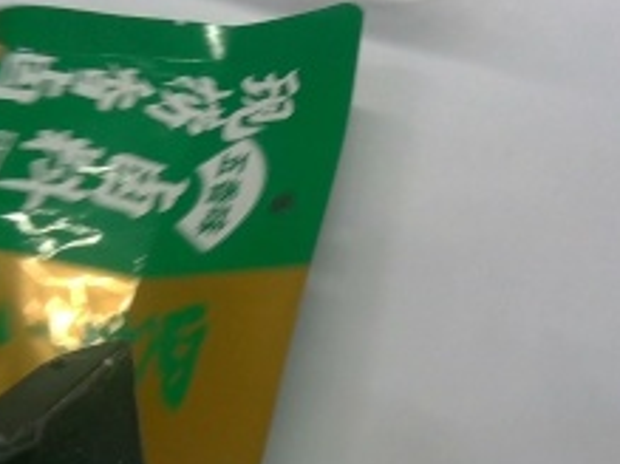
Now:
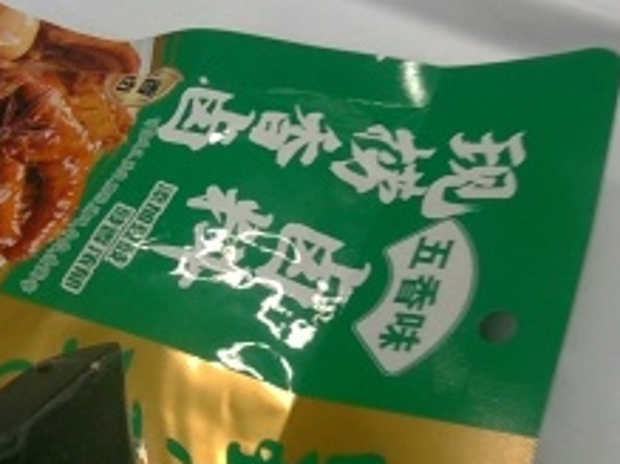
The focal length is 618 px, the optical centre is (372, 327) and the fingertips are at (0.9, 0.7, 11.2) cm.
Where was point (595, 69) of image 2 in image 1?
[345, 18]
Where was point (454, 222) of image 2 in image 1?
[249, 140]
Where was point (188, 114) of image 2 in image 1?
[14, 75]
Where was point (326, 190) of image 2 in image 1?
[145, 127]
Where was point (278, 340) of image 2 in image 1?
[118, 241]
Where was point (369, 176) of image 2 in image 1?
[179, 115]
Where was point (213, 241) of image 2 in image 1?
[51, 174]
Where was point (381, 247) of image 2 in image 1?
[194, 166]
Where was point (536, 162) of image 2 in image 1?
[307, 90]
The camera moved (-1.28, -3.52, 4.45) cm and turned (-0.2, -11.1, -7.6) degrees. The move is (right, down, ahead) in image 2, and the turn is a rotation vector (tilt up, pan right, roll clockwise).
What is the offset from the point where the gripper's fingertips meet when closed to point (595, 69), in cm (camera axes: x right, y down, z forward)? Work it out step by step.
Same point in image 1: (345, 18)
Lens distortion: small
Without the rotation = (345, 18) rotated by (0.2, 11.1, 7.6) degrees = (508, 17)
Shift in x = 508 − 595 = -87 px
Pixels from centre = 508 − 372 = 136 px
Depth = (focal length × move right − pixels from centre × move ahead) ÷ shift = (618 × (-1.28) − 136 × 4.45) ÷ (-87) = (-791.04 − 605.2) ÷ (-87) = -1396.24 ÷ (-87) = 16.0 cm
Right of the camera = (x − centre x) × depth ÷ focal length = (595 − 372) × 16.0 ÷ 618 = 5.8 cm
Down from the camera = (y − centre y) × depth ÷ focal length = (69 − 327) × 16.0 ÷ 618 = -6.7 cm
From the fingertips = (right, down, depth) − fingertips = (5.8, -6.7, 16.0) − (0.9, 0.7, 11.2) = (4.9, -7.4, 4.8) cm
Between the fingers? no
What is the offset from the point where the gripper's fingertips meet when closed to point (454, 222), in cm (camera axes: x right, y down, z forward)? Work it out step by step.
Same point in image 1: (249, 140)
Lens distortion: small
Without the rotation = (249, 140) rotated by (0.2, 11.1, 7.6) degrees = (395, 134)
Shift in y = 134 − 222 = -88 px
Pixels from centre = 134 − 327 = -193 px
Depth = (focal length × move down − pixels from centre × move ahead) ÷ shift = (618 × (-3.52) − (-193) × 4.45) ÷ (-88) = (-2175.36 − (-858.85)) ÷ (-88) = -1316.51 ÷ (-88) = 15.0 cm
Right of the camera = (x − centre x) × depth ÷ focal length = (454 − 372) × 15.0 ÷ 618 = 2.0 cm
Down from the camera = (y − centre y) × depth ÷ focal length = (222 − 327) × 15.0 ÷ 618 = -2.5 cm
From the fingertips = (right, down, depth) − fingertips = (2.0, -2.5, 15.0) − (0.9, 0.7, 11.2) = (1.1, -3.2, 3.8) cm
Between the fingers? no
